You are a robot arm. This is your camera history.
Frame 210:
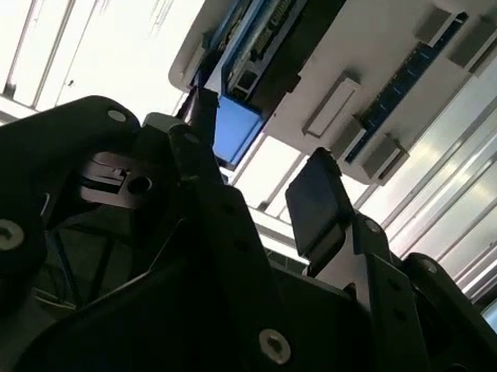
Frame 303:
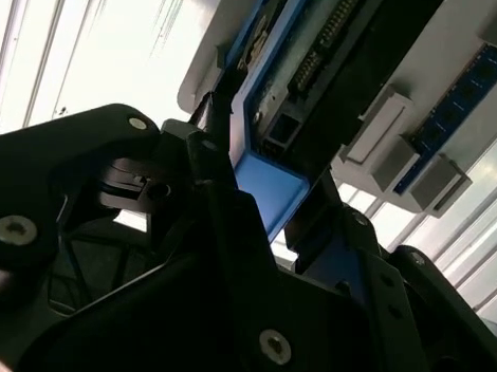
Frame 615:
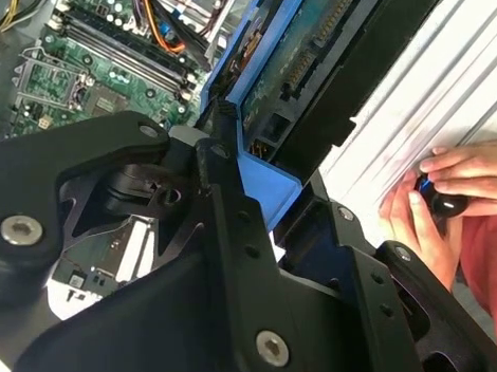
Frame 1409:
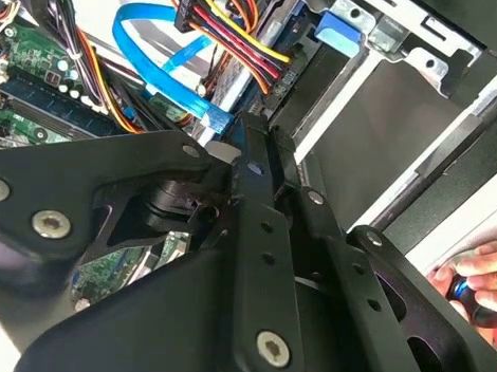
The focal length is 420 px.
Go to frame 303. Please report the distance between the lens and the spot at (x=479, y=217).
34.5 cm
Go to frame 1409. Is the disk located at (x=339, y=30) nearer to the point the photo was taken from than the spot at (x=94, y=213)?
no
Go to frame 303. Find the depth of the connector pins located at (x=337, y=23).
10.8 cm
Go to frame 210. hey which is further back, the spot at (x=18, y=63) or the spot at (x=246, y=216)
the spot at (x=18, y=63)
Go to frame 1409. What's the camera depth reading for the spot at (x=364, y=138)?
27.2 cm
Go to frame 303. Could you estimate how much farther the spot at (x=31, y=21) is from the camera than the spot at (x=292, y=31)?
10.8 cm
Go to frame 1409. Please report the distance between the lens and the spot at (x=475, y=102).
16.2 cm
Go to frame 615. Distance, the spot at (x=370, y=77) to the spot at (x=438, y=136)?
44.6 cm
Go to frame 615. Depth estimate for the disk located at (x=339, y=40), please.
11.4 cm
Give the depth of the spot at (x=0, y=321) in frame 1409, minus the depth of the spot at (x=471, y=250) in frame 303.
-29.8 cm
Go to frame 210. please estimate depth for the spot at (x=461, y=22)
28.8 cm
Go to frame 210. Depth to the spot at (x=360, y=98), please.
33.9 cm
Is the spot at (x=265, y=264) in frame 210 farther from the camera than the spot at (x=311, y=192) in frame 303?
no
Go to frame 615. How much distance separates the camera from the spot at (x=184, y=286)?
8.1 cm
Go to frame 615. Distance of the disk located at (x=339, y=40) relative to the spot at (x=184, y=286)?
7.7 cm
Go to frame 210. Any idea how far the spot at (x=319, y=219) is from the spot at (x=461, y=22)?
23.2 cm
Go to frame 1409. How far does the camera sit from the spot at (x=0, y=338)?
6.7 cm
